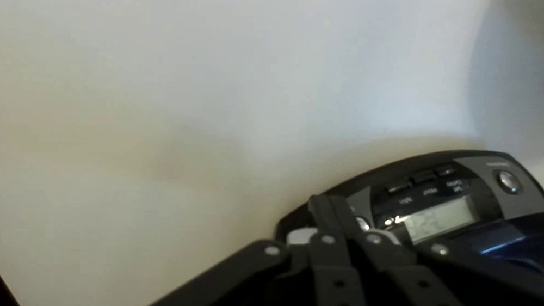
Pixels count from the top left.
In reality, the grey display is 12mm wide.
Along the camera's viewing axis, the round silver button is 193mm out.
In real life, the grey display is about 32mm long.
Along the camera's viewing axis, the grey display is 181mm out.
